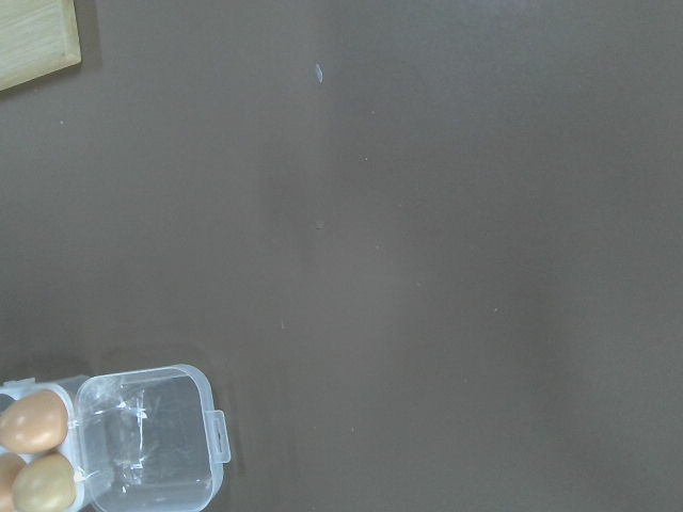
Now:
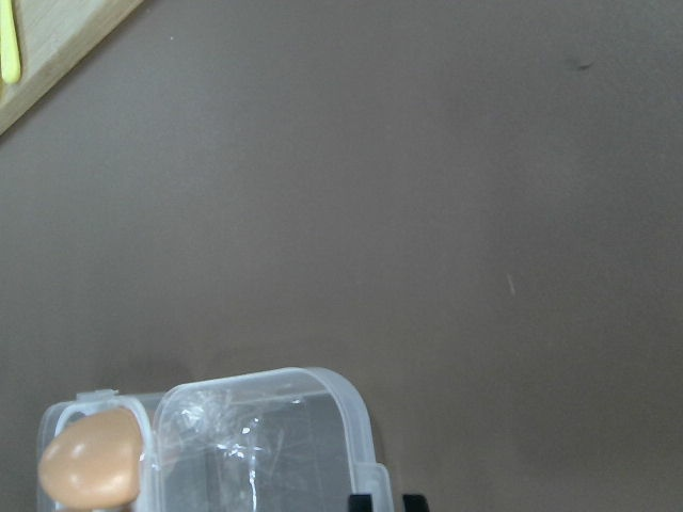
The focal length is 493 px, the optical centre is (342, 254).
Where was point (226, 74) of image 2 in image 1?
[111, 163]
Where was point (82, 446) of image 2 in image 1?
[23, 417]
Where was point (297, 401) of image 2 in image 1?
[168, 380]
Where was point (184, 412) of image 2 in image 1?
[93, 391]
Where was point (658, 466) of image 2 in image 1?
[335, 402]
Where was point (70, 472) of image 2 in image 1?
[17, 433]
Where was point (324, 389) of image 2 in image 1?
[185, 374]
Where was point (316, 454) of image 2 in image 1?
[179, 408]
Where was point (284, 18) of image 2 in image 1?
[156, 140]
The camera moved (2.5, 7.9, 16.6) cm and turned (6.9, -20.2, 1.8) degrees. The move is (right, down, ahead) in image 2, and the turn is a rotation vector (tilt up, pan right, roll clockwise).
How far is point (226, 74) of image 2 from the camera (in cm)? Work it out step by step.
Same point in image 1: (111, 163)
Lens distortion: small
With the camera's turn undone = (111, 163) rotated by (-6.9, 20.2, -1.8) degrees = (300, 233)
Shift in y = 233 − 74 = 159 px
Pixels from centre = 233 − 254 = -21 px
Depth = (focal length × move down − pixels from centre × move ahead) ÷ shift = (493 × 7.9 − (-21) × 16.6) ÷ 159 = (3894.7 − (-348.6)) ÷ 159 = 4243.3 ÷ 159 = 26.7 cm
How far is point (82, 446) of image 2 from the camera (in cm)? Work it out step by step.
Same point in image 1: (23, 417)
Lens distortion: small
With the camera's turn undone = (23, 417) rotated by (-6.9, 20.2, -1.8) degrees = (228, 464)
Shift in x = 228 − 82 = 146 px
Pixels from centre = 228 − 342 = -114 px
Depth = (focal length × move right − pixels from centre × move ahead) ÷ shift = (493 × 2.5 − (-114) × 16.6) ÷ 146 = (1232.5 − (-1892.4)) ÷ 146 = 3124.9 ÷ 146 = 21.4 cm
